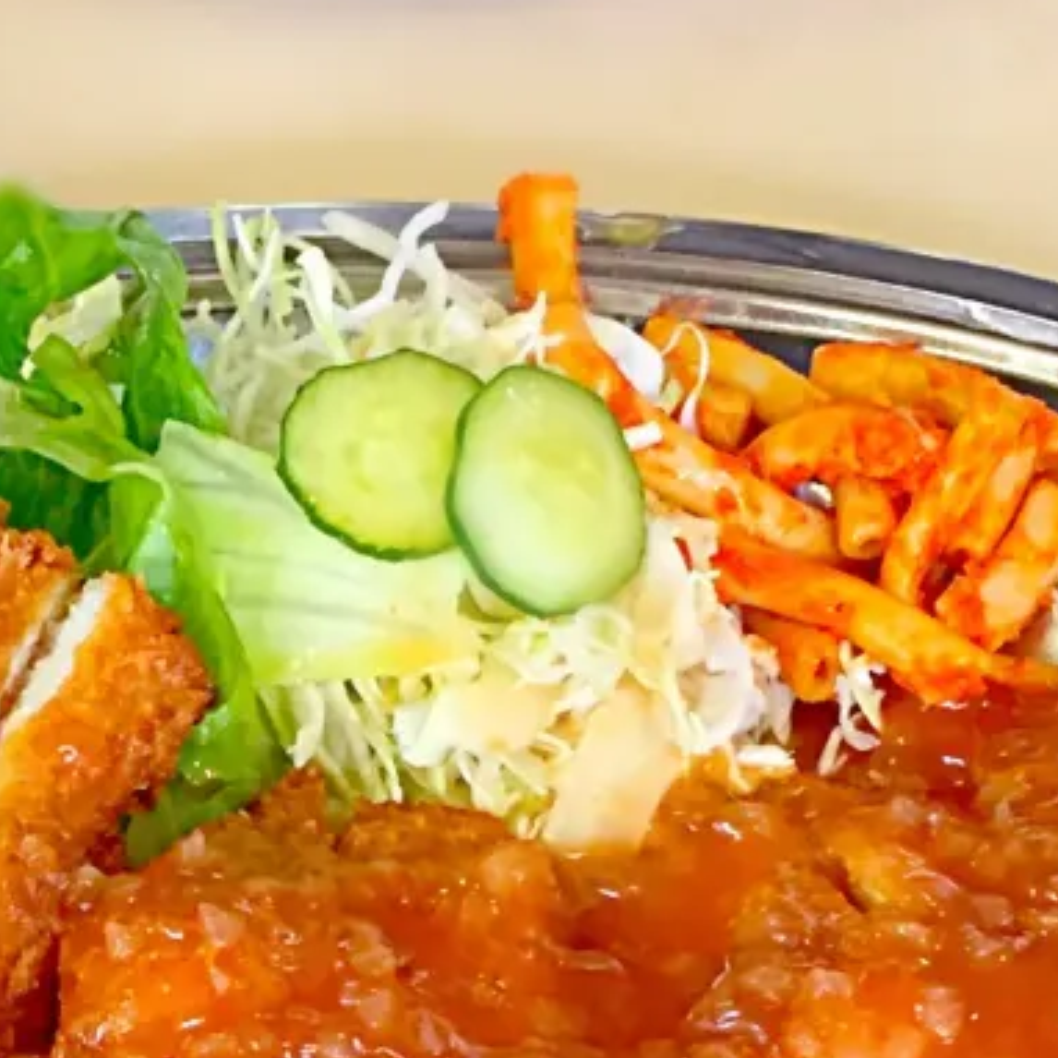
how wide is the shredded cabbage, more than 4 centimetres? Return a boolean.
True
What depth does the camera see the shredded cabbage at?
53.3 centimetres
The cucumber slice seen at <547, 494> — how wide is it in reality?
2.6 centimetres
distance from camera to the green lettuce leaf seen at <42, 270>?
53.2 centimetres
distance from the shredded cabbage seen at <519, 674> to the green lettuce leaf seen at <42, 270>?
8.8 centimetres
